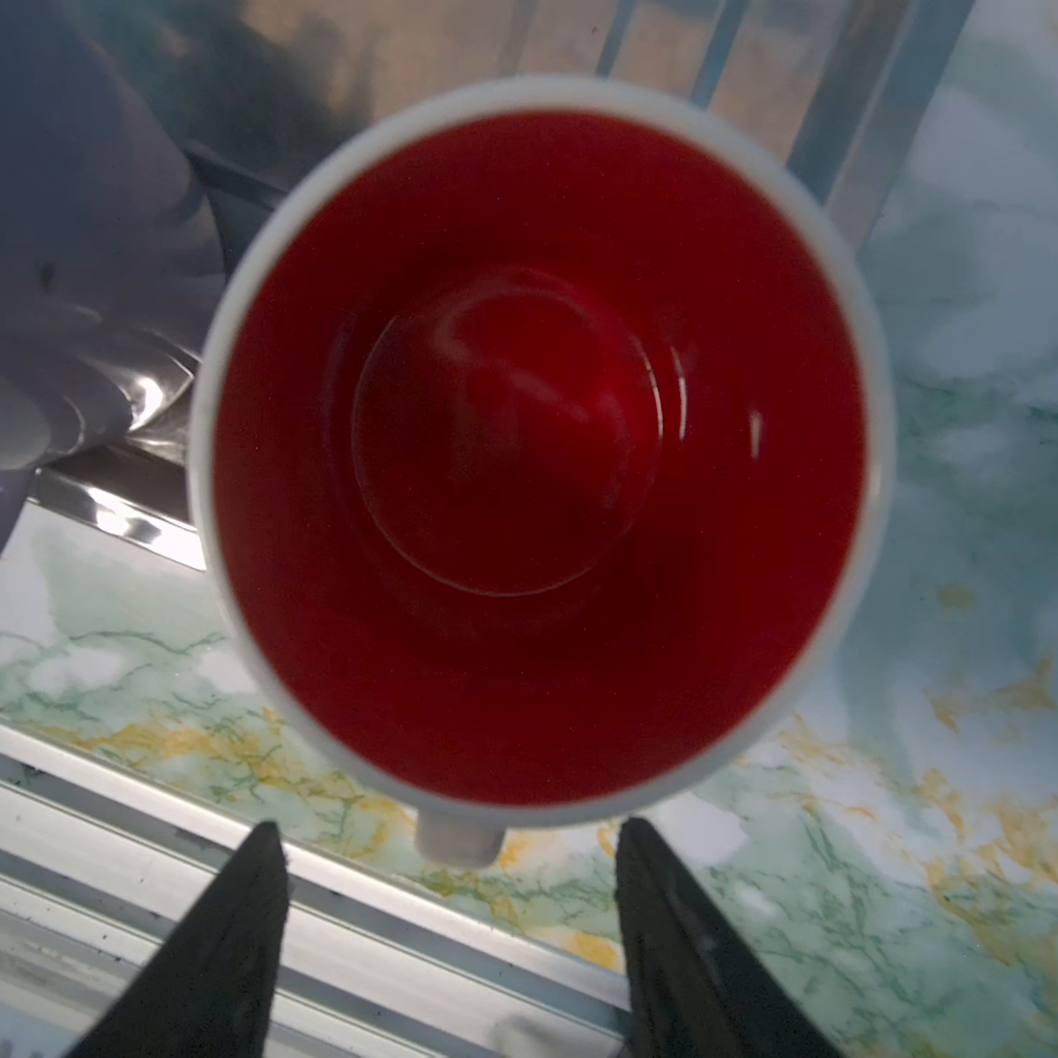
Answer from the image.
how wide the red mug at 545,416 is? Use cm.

Approx. 8.3cm.

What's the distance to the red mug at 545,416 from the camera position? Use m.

Approx. 0.142m.

